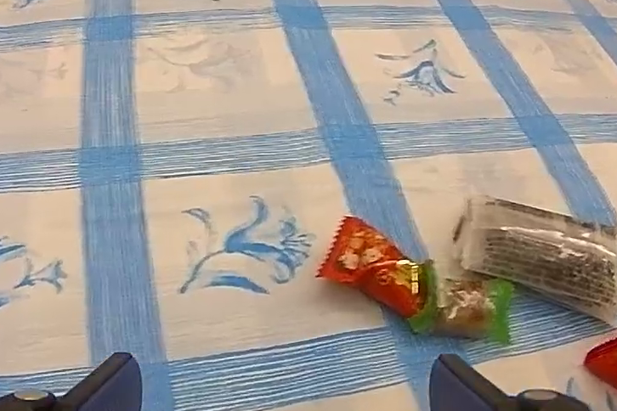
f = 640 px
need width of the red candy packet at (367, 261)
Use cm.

2.3 centimetres

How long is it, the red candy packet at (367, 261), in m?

0.040 metres

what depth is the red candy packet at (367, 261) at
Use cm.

25.0 centimetres

